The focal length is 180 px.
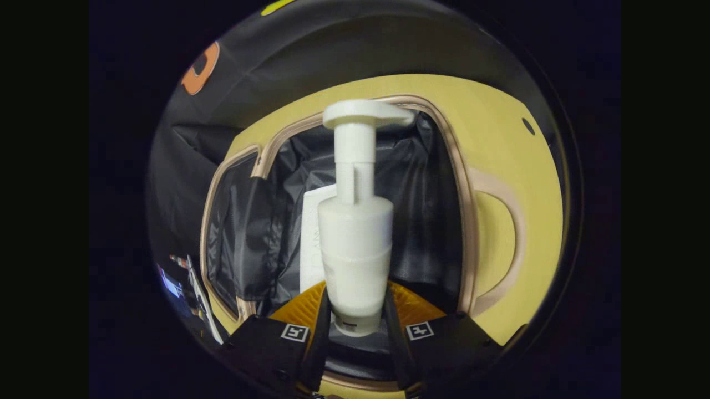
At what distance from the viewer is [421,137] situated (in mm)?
176

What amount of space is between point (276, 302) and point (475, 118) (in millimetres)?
440

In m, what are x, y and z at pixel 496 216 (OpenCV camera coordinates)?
(0.173, 0.021, 0.165)

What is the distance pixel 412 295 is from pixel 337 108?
0.137 metres

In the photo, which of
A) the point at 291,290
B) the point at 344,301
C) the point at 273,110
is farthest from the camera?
the point at 273,110

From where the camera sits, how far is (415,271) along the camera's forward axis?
0.151 metres

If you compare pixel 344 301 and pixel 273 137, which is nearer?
pixel 344 301

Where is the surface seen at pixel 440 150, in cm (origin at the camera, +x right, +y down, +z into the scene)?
(8.1, -5.8, 15.1)

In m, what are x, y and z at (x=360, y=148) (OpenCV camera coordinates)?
(0.001, -0.027, 0.074)

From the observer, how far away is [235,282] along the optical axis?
0.472ft

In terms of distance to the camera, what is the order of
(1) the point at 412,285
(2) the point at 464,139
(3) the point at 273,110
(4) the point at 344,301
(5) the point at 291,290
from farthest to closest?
1. (3) the point at 273,110
2. (2) the point at 464,139
3. (5) the point at 291,290
4. (1) the point at 412,285
5. (4) the point at 344,301

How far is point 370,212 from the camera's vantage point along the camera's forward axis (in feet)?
0.261

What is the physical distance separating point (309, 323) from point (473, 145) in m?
0.295

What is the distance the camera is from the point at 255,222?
0.577 feet

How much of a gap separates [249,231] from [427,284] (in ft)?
0.650

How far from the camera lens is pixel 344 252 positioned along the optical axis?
8.3 centimetres

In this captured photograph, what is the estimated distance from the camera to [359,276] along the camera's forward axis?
0.285ft

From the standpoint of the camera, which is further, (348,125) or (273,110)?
(273,110)

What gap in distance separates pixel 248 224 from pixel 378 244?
160 millimetres

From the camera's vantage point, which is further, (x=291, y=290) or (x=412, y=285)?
(x=291, y=290)

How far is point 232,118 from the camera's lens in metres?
0.324

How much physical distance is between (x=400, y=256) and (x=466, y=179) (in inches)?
4.10

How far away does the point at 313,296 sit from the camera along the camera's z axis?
10.7 centimetres
